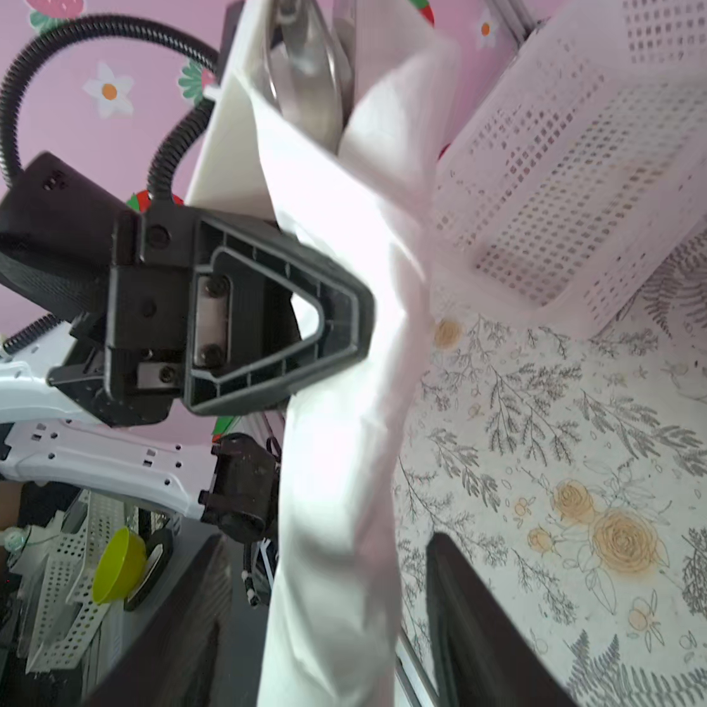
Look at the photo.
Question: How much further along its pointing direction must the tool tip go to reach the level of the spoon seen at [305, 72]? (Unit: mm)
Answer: 71 millimeters from the fingertips.

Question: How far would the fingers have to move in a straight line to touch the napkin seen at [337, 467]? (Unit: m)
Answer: Close to 0.019 meters.

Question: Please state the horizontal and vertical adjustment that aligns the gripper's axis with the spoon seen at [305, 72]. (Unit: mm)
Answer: You'd move 4 millimeters to the left and 91 millimeters up.

